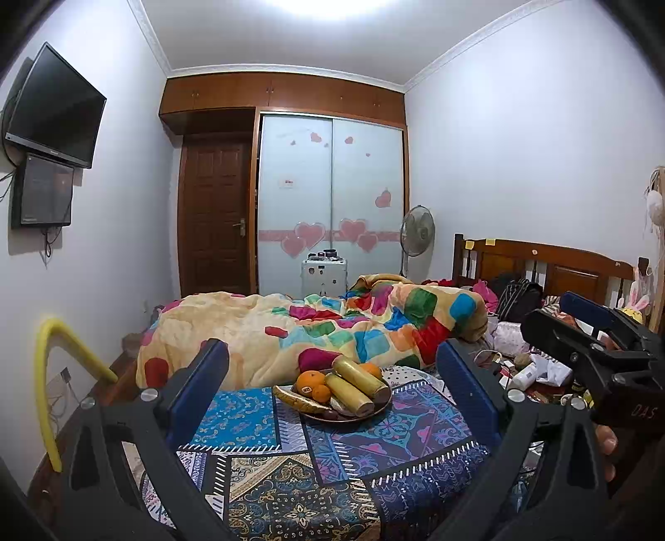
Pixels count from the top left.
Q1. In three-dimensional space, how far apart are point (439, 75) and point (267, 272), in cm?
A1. About 244.3 cm.

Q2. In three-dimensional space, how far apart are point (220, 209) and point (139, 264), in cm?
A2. About 115.0 cm.

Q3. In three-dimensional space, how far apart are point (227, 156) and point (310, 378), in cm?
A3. About 276.5 cm.

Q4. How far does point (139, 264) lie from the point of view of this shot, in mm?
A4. About 1680 mm.

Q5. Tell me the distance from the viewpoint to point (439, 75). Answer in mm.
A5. About 1684 mm.

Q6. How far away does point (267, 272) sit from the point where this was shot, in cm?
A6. About 223.7 cm.

